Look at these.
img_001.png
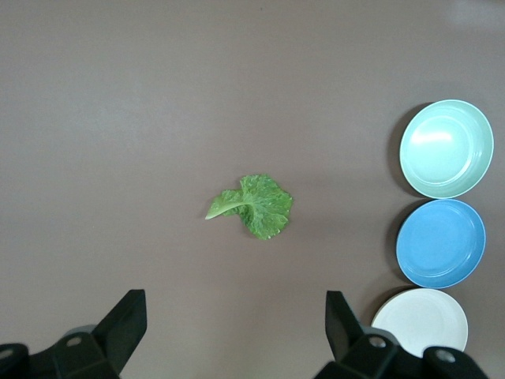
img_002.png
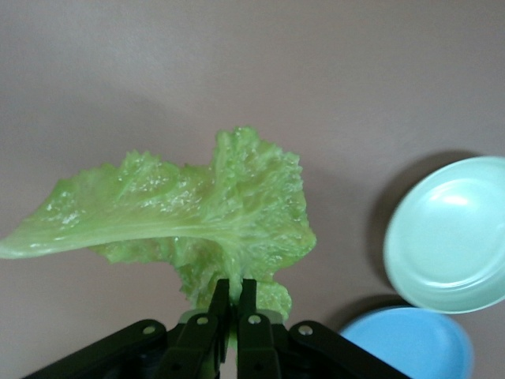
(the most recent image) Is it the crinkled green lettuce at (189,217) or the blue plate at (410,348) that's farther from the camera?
blue plate

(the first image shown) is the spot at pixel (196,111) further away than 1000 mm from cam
nope

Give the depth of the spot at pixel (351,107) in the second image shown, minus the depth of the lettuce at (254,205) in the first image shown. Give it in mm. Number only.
-265

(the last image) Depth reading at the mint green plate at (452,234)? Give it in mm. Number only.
373

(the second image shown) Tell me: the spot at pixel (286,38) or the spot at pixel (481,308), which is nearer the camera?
spot at pixel (286,38)

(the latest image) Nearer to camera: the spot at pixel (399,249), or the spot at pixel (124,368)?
spot at pixel (124,368)

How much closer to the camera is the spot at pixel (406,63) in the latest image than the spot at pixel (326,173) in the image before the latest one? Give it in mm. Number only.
300

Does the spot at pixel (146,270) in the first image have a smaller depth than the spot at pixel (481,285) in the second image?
nope

